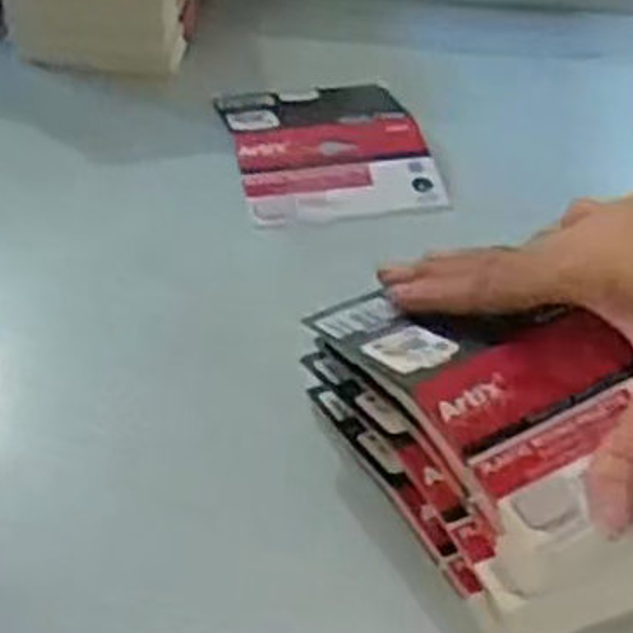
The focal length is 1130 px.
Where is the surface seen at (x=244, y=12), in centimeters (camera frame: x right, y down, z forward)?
(-4.6, -19.4, 72.2)

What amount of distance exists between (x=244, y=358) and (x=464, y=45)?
12.60 inches

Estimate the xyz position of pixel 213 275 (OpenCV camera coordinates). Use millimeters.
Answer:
(-49, -19, 534)

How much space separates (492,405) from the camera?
15.01 inches

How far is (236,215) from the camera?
565 mm

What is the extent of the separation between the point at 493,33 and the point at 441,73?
46 millimetres

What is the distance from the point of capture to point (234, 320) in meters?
0.511

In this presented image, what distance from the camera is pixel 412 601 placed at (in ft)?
1.304

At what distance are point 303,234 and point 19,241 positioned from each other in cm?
13.8

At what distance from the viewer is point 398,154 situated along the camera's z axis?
0.595 meters

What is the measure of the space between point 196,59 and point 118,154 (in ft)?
0.351

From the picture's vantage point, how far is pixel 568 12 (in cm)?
73.4

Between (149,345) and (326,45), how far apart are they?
0.298m

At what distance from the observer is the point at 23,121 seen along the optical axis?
2.065ft

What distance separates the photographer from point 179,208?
0.567 meters

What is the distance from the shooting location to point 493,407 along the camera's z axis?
0.381 meters

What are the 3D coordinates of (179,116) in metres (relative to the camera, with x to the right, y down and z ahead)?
(-0.079, -0.115, 0.646)

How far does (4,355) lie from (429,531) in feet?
0.653
